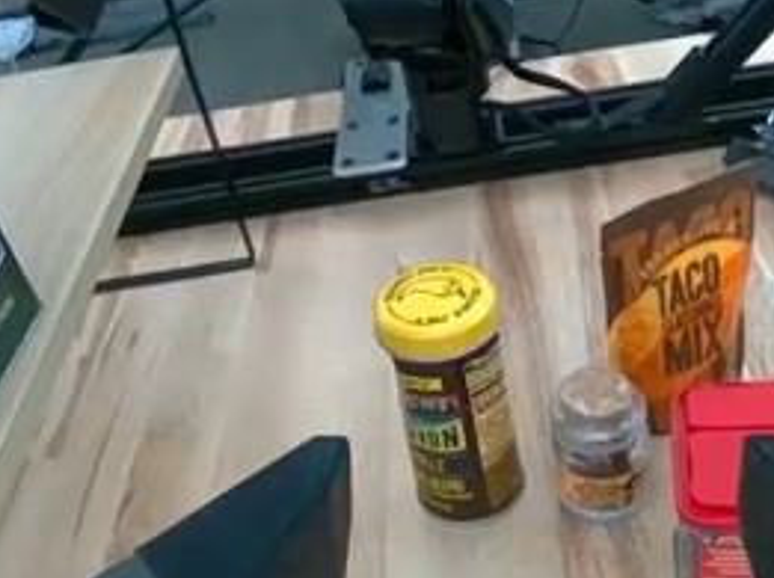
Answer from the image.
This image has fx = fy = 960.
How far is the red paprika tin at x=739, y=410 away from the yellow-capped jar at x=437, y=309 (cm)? roughly 11.7 cm
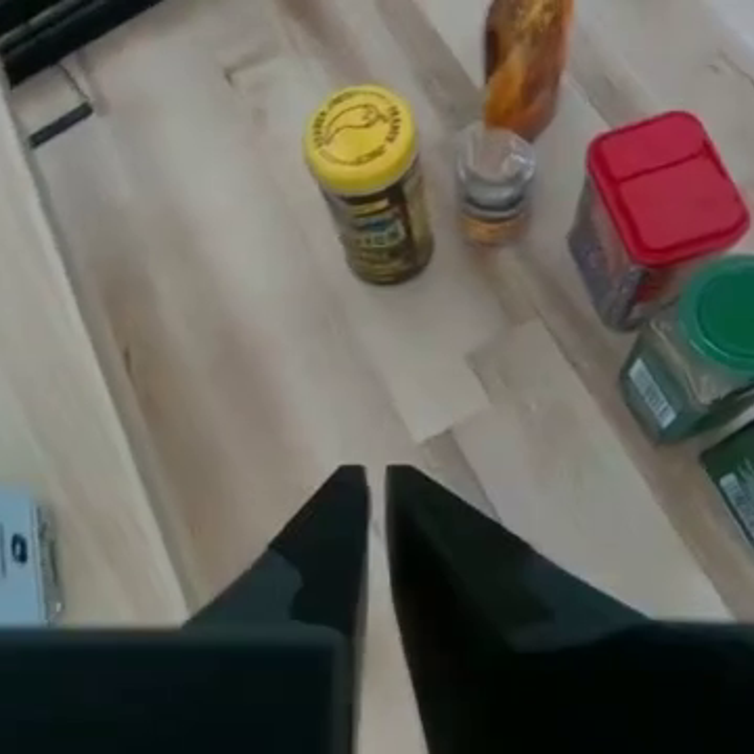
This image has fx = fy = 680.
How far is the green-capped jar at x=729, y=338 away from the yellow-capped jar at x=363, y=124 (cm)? roughly 16.4 cm
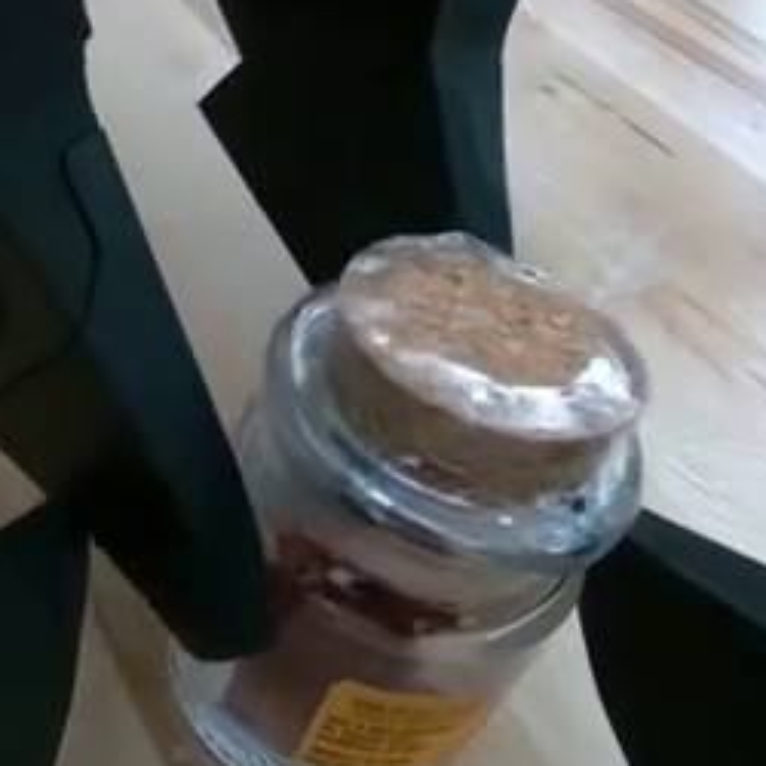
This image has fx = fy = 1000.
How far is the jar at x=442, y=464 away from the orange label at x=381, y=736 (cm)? roughly 3.7 cm
